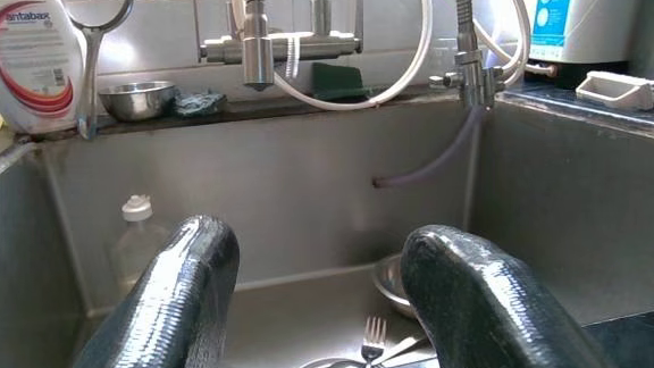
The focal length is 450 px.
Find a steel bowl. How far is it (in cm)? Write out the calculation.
Position in the image: (140, 101)
Endpoints: (103, 105), (174, 98)
Size in pixels = sqrt((174 - 103)**2 + (105 - 98)**2) = 71 px
Real size ~ 7.6 cm
Distance from the camera = focal length * real size / size in pixels = 450 * 7.6 / 71 = 48.2 cm
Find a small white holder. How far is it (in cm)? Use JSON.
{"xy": [622, 92], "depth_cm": 42.4}
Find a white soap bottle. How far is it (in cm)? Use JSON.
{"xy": [24, 36], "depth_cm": 43.9}
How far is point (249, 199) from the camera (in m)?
0.55
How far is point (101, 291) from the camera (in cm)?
54.0
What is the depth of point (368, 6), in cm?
55.7
